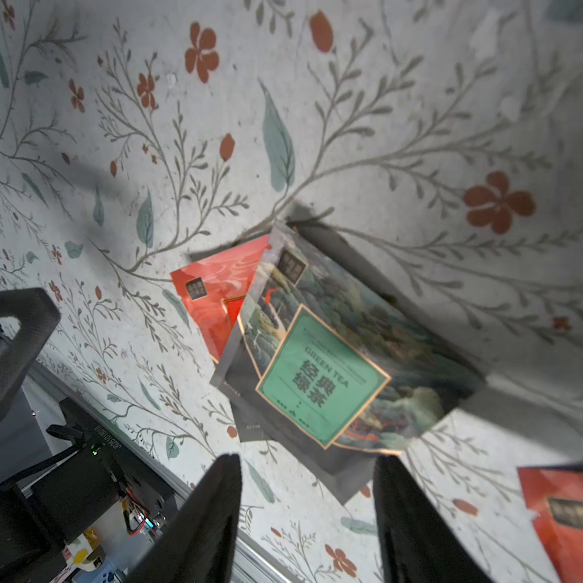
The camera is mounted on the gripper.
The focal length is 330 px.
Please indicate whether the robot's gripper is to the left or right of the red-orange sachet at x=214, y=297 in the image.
right
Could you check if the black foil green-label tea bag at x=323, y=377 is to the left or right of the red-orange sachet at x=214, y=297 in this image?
right
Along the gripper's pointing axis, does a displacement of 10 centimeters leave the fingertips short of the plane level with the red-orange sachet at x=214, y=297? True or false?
False
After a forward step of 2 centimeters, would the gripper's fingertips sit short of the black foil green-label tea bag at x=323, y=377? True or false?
True
